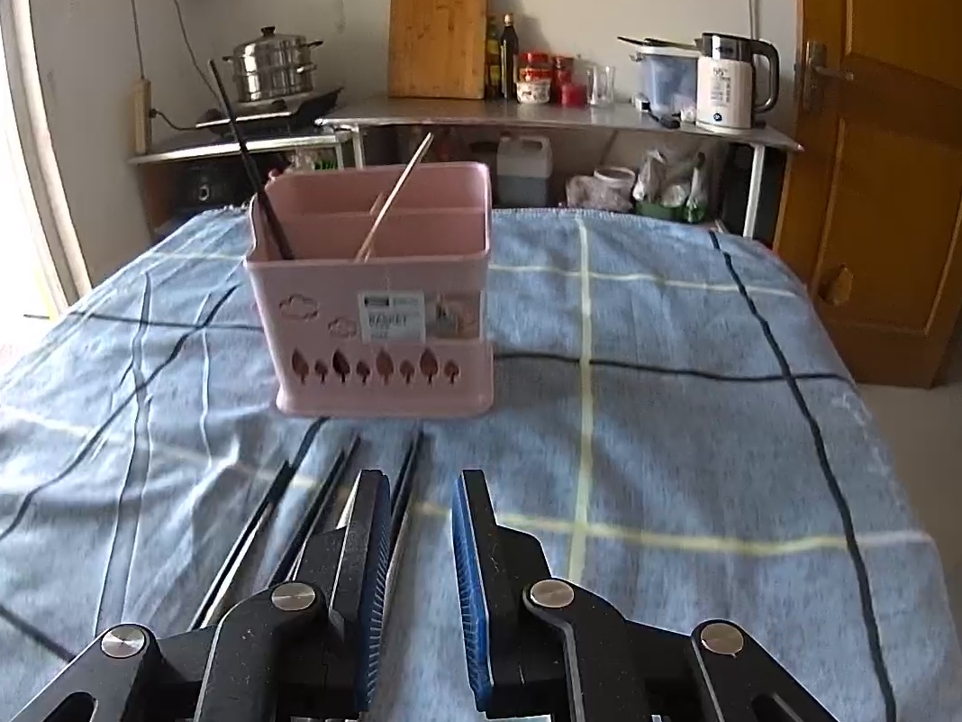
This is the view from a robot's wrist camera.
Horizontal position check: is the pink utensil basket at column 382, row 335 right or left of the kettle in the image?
left
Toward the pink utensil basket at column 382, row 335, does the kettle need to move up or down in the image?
down
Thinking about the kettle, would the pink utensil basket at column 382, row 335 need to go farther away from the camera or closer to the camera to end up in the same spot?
farther
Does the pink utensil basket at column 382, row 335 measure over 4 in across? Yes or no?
yes
